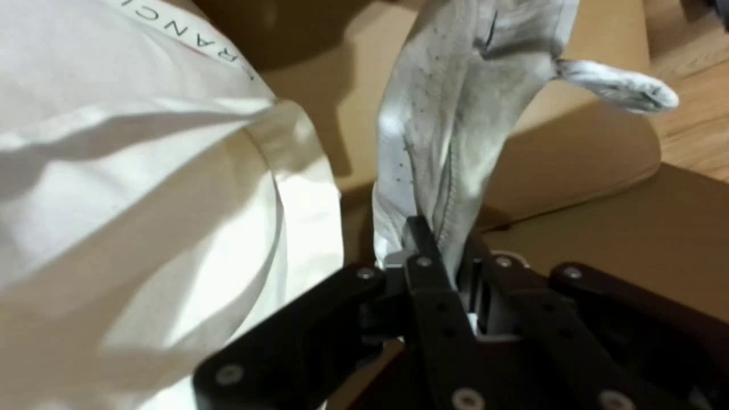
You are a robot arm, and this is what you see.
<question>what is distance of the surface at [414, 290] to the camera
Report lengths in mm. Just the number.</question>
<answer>108</answer>
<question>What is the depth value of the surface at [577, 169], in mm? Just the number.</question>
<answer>341</answer>
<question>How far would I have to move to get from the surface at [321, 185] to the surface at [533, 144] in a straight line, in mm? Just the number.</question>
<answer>196</answer>
